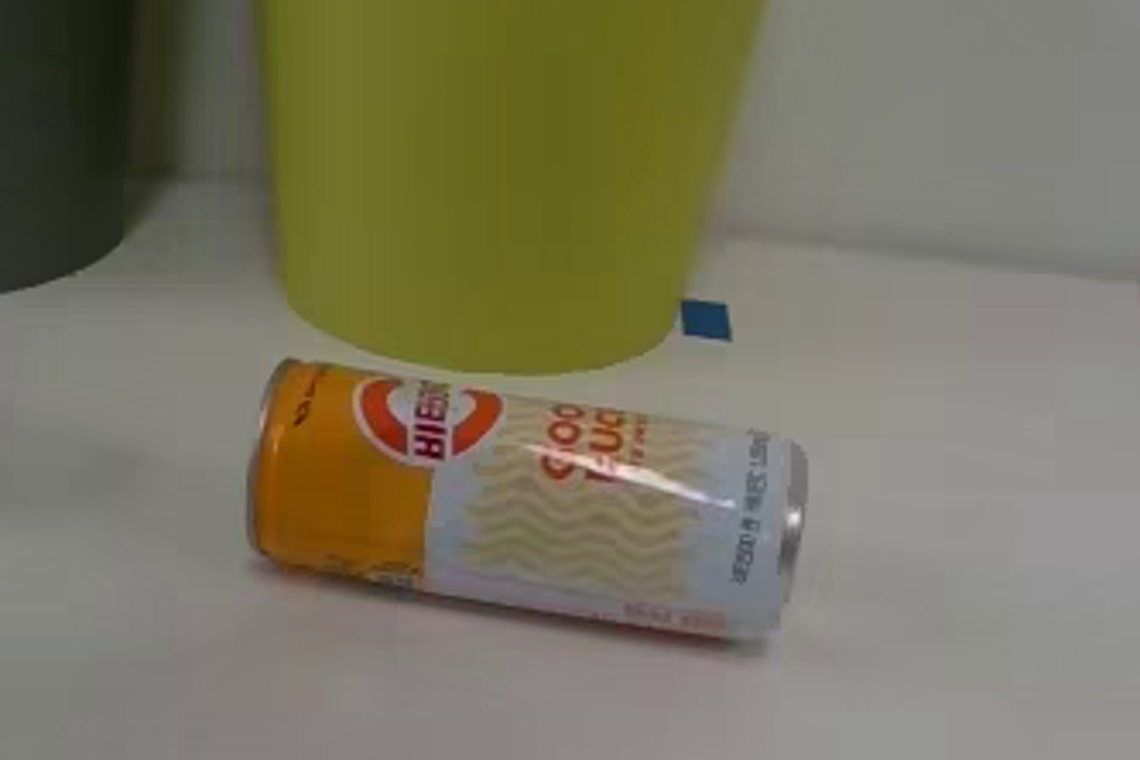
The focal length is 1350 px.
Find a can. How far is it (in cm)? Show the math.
Pixel: (436, 487)
Edges: (256, 457), (800, 546)
Size in pixels = √((800 − 256)² + (546 − 457)²) = 551 px
Real size ≈ 13.1 cm
Depth = focal length × real size ÷ size in pixels = 1350 × 13.1 ÷ 551 = 32.1 cm
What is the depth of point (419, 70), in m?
0.413
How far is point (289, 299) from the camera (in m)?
0.504
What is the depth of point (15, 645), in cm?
31.8
